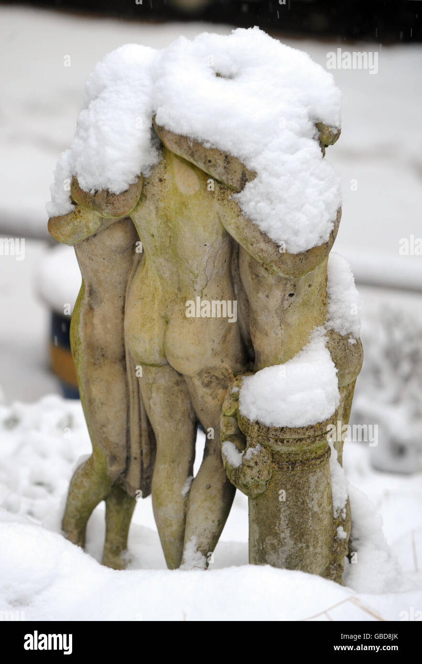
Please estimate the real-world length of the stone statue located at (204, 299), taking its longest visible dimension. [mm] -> About 691 millimetres, I think.
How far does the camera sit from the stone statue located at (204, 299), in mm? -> 1613 millimetres from the camera.
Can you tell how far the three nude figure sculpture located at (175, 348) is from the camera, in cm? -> It's roughly 163.0 centimetres from the lens.
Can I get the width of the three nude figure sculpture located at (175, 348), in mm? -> 388 millimetres wide.
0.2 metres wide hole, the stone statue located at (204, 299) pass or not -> No
